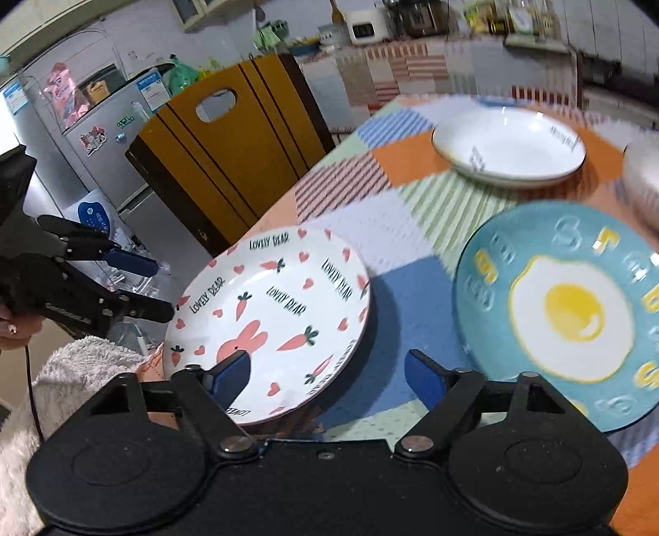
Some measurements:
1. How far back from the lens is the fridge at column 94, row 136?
88 centimeters, roughly.
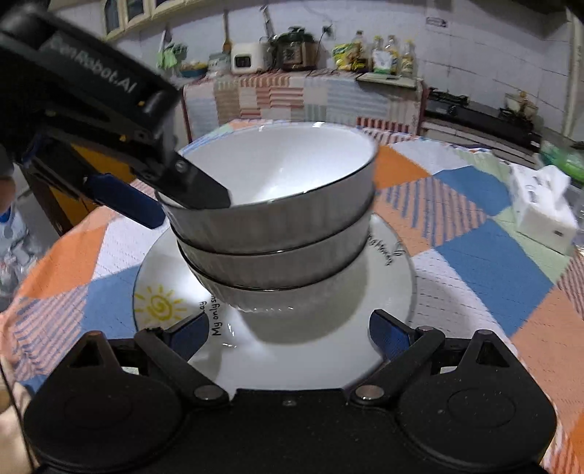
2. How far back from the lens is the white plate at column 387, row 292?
19 centimeters, roughly.
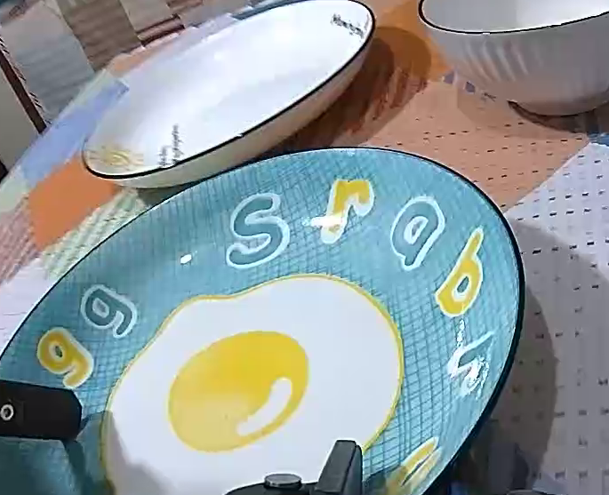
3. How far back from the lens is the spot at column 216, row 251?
26 centimeters, roughly.
